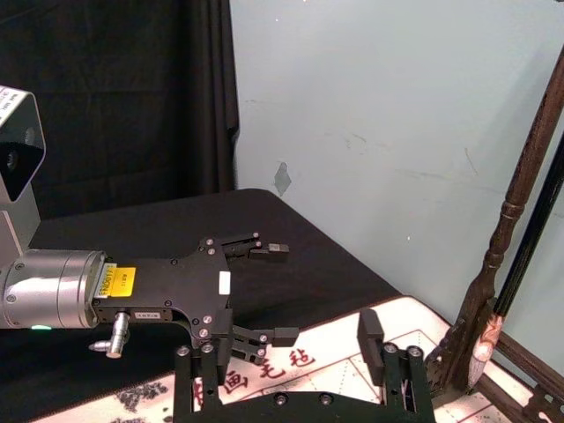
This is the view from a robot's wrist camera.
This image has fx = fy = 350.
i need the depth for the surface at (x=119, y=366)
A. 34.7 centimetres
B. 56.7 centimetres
A.
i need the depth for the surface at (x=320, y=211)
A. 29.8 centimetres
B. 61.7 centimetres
B.
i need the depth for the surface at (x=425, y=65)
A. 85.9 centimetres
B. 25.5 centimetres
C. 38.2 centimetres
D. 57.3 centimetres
C.
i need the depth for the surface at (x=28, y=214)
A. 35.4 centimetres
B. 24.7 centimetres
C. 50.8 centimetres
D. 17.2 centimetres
B.
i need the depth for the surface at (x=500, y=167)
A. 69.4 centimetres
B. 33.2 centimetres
B.
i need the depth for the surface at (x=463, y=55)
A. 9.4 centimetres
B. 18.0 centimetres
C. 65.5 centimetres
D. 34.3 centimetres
D.
